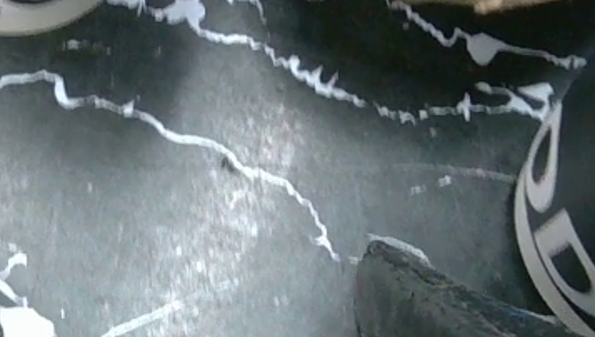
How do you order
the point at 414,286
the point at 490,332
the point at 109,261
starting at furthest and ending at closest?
the point at 109,261 > the point at 414,286 > the point at 490,332

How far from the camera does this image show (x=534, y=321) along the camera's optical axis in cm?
11.0

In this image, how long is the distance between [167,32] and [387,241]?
71 mm

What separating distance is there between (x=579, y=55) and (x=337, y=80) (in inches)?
2.10

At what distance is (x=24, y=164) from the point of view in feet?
0.529

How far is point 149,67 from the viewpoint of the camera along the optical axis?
17.0cm

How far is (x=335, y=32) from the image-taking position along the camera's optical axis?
17.5cm

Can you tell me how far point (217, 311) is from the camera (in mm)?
154

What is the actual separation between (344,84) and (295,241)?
0.039m

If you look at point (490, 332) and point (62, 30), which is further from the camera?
point (62, 30)

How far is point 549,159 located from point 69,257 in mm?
98

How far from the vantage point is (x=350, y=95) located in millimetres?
171

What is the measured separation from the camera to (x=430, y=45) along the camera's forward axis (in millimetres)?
175

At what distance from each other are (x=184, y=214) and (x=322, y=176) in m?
0.032

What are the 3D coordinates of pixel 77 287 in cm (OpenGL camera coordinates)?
(-4.9, -2.6, -15.4)

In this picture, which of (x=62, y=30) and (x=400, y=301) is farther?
(x=62, y=30)

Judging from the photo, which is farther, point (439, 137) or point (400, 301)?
point (439, 137)

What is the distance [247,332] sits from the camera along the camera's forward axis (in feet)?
0.504

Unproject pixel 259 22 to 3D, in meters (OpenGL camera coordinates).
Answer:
(-0.010, 0.035, -0.175)

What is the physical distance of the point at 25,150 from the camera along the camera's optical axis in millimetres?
162

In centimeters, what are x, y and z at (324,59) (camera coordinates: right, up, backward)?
(0.5, 2.5, -17.3)

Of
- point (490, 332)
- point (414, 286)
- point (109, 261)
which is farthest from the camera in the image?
point (109, 261)

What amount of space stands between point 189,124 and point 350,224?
0.043 m
